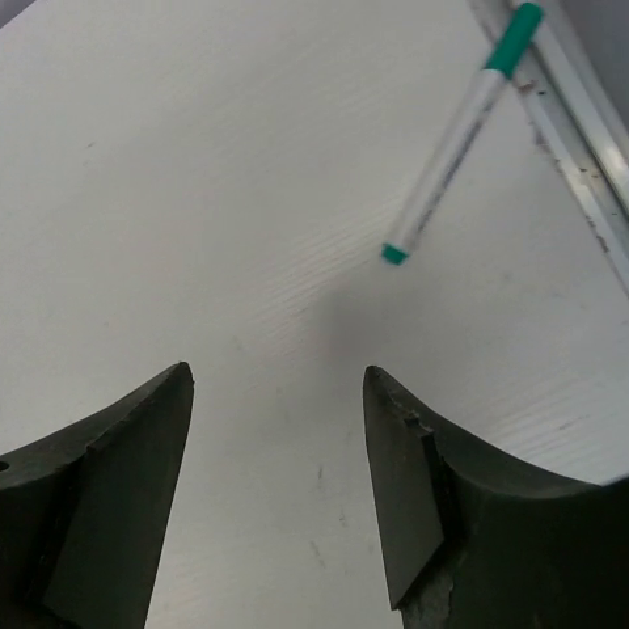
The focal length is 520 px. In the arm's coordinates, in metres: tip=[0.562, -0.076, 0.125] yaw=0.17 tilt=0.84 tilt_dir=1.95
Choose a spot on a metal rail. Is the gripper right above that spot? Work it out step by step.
Metal rail: at (612, 197)
Spot straight below the gripper: (335, 341)
Offset right in the image ≈ 0.124 m
Offset up in the image ≈ 0.068 m
Image right, in the arm's axes = (cos(yaw), sin(yaw)) = (cos(0.17), sin(0.17)) = (0.986, 0.169)
Image up, in the arm's axes = (-sin(yaw), cos(yaw)) = (-0.169, 0.986)
Move = offset right * image right + offset up * image up = 0.124 * (0.986, 0.169) + 0.068 * (-0.169, 0.986) = (0.111, 0.088) m
Target = tip + move = (0.562, -0.076) + (0.111, 0.088) = (0.673, 0.012) m
Distance to move = sqrt(0.111^2 + 0.088^2) = 0.142 m
Lined up (within 0.02 m)? 0.142 >= 0.02, so no
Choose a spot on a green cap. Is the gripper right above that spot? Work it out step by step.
Green cap: at (514, 41)
Spot straight below the gripper: (335, 341)
Offset right in the image ≈ 0.079 m
Offset up in the image ≈ 0.133 m
Image right, in the arm's axes = (cos(yaw), sin(yaw)) = (cos(0.17), sin(0.17)) = (0.986, 0.169)
Image up, in the arm's axes = (-sin(yaw), cos(yaw)) = (-0.169, 0.986)
Move = offset right * image right + offset up * image up = 0.079 * (0.986, 0.169) + 0.133 * (-0.169, 0.986) = (0.055, 0.144) m
Target = tip + move = (0.562, -0.076) + (0.055, 0.144) = (0.617, 0.068) m
Distance to move = sqrt(0.055^2 + 0.144^2) = 0.154 m
Lined up (within 0.02 m)? 0.154 >= 0.02, so no
